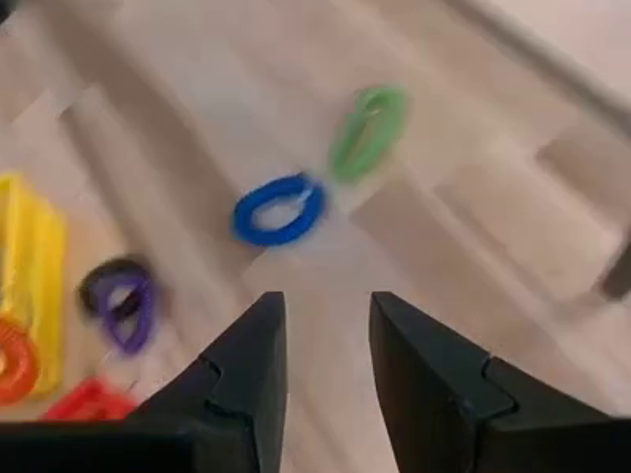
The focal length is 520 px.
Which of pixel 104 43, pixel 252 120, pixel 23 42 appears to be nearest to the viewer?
pixel 252 120

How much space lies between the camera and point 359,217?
11.91 inches

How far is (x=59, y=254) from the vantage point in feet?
1.216

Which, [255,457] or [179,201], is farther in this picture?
[179,201]

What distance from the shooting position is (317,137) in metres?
0.328

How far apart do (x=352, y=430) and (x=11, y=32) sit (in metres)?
0.486

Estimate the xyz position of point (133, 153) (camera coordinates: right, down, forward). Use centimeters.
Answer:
(-13.8, -6.3, 38.2)

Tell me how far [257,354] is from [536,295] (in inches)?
8.50

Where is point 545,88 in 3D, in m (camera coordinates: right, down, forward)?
(0.124, -0.081, 0.284)

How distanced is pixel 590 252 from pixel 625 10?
5.34 inches

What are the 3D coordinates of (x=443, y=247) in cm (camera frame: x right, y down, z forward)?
(6.8, 0.6, 28.1)

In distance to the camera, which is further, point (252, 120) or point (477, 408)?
point (252, 120)

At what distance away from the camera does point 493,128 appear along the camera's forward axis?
0.289 metres

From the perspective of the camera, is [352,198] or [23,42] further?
[23,42]

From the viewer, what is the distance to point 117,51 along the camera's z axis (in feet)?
1.383

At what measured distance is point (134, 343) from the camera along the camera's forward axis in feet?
1.062

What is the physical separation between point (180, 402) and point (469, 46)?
0.299 m

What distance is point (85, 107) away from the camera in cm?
41.6

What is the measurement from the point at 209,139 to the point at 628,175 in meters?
0.252

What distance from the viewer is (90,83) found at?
1.386 ft

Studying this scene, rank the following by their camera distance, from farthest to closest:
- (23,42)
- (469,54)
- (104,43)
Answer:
(23,42) > (104,43) > (469,54)

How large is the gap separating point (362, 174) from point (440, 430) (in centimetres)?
24.6

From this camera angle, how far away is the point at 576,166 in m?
0.268
